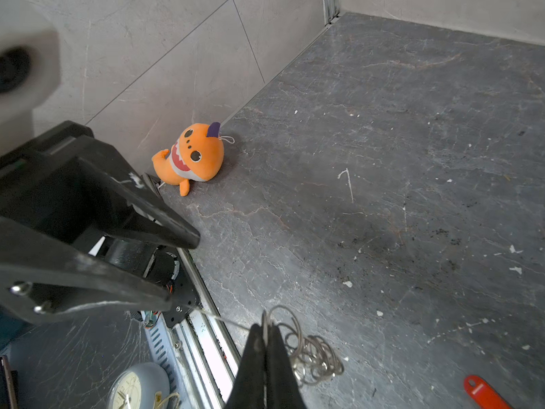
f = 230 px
Depth estimate for pixel x=76, y=367, please. Roughly is fine. Tell me briefly.
The z-distance from the camera to pixel x=76, y=367 is 44 centimeters.

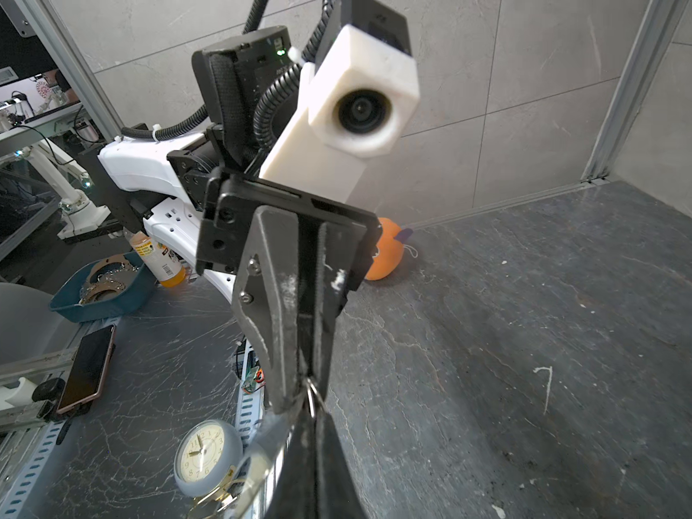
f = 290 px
Depth estimate for pixel x=454, y=236, please. Roughly is fine. Tell me briefly.
The z-distance from the camera to pixel x=454, y=236 is 66 centimeters.

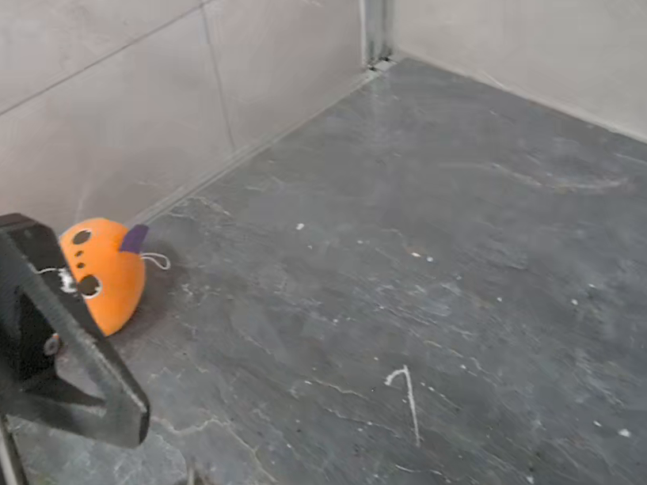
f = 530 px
Depth estimate for pixel x=204, y=355, please. Roughly is fine. Tell me briefly.
The z-distance from the camera to pixel x=204, y=355 is 52 centimeters.

